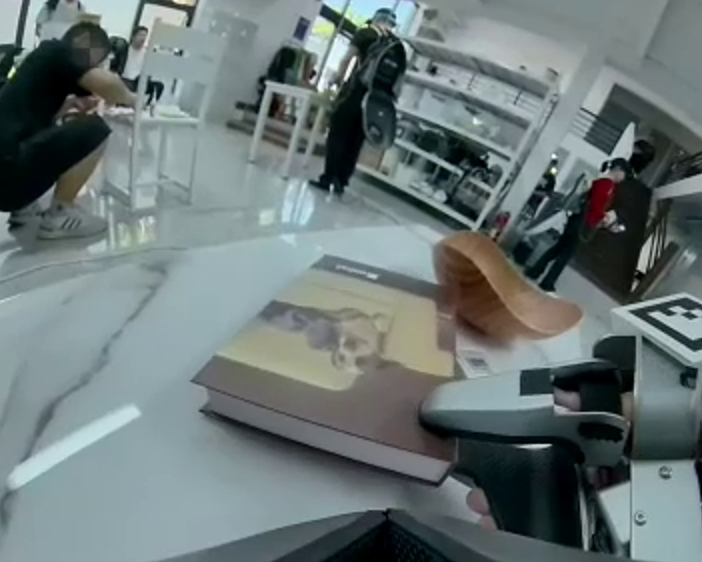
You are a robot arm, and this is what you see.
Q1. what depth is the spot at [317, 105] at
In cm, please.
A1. 276.1 cm.

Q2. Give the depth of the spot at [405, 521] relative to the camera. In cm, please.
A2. 7.7 cm.

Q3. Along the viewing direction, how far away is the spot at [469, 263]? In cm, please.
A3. 31.4 cm.

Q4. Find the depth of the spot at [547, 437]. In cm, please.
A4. 10.7 cm.

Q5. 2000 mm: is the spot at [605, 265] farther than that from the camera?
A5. Yes.

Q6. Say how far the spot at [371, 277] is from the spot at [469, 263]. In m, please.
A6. 0.104 m.

